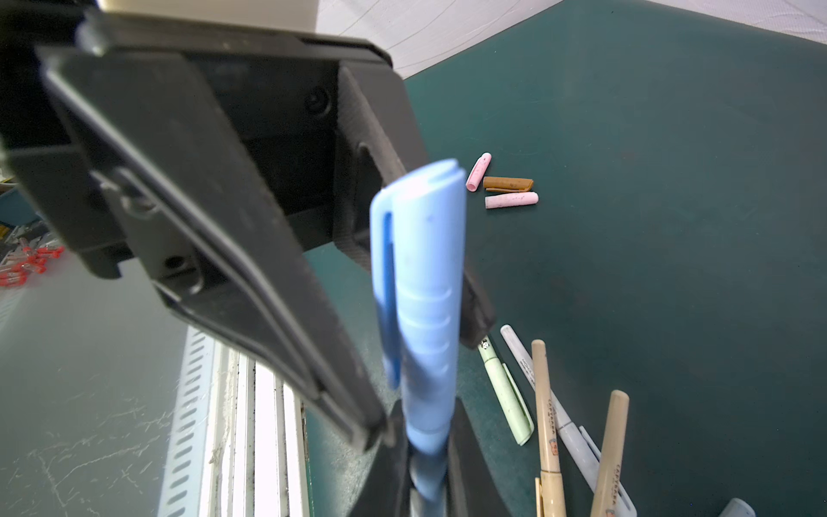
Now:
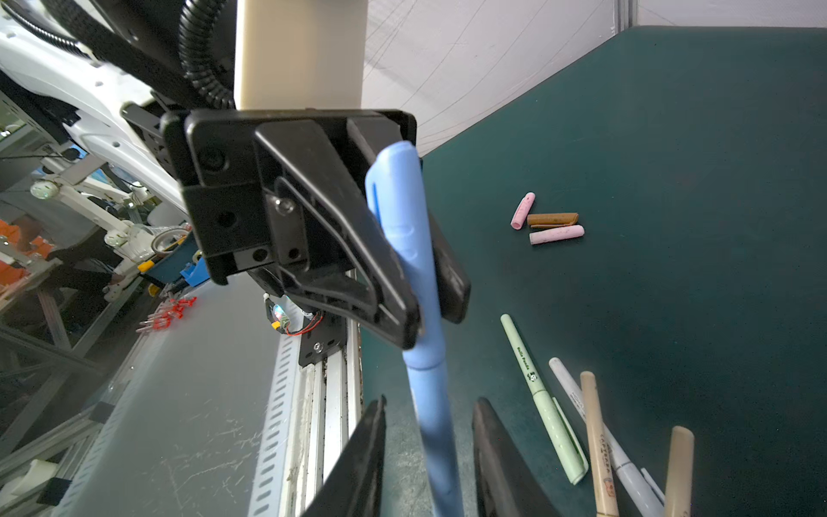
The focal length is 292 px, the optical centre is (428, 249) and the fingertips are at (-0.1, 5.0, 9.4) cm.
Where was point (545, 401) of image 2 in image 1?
[497, 368]
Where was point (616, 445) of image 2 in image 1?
[559, 407]
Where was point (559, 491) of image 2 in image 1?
[506, 451]
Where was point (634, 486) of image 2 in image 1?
[573, 444]
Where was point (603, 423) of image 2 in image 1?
[550, 388]
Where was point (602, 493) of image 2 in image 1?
[547, 453]
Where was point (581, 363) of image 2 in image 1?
[529, 329]
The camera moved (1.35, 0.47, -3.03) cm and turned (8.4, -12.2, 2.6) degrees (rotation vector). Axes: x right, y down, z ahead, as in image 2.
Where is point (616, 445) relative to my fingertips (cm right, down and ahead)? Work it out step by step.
Match in image 1: (559, 407)
Lens distortion: small
With the camera's turn undone = (559, 407) rotated by (-8.4, 12.2, -2.6) degrees = (674, 488)
Shift in x = 674 - 616 = 58 px
Pixels from centre = 674 - 428 = 246 px
Depth = (focal length * move right - pixels from centre * move ahead) / shift = (292 * 1.35 - 246 * (-3.03)) / 58 = (394.2 - (-745.38)) / 58 = 1139.58 / 58 = 19.6 cm
Right of the camera ≈ 12.6 cm
Down from the camera ≈ 12.4 cm
From the fingertips = (right, down, depth) - fingertips = (12.6, 12.4, 19.6) - (-0.1, 5.0, 9.4) = (12.7, 7.4, 10.2) cm
Is that point where the fingertips would close? no
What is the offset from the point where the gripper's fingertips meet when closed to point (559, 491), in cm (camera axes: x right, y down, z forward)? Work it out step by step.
Match in image 1: (506, 451)
Lens distortion: small
With the camera's turn undone = (506, 451) rotated by (-8.4, 12.2, -2.6) degrees = (607, 541)
Shift in y = 541 - 491 = 50 px
Pixels from centre = 541 - 249 = 292 px
Depth = (focal length * move down - pixels from centre * move ahead) / shift = (292 * 0.47 - 292 * (-3.03)) / 50 = (137.24 - (-884.76)) / 50 = 1022 / 50 = 20.4 cm
Right of the camera ≈ 9.2 cm
Down from the camera ≈ 15.9 cm
From the fingertips = (right, down, depth) - fingertips = (9.2, 15.9, 20.4) - (-0.1, 5.0, 9.4) = (9.3, 10.9, 11.0) cm
Is that point where the fingertips would close? no
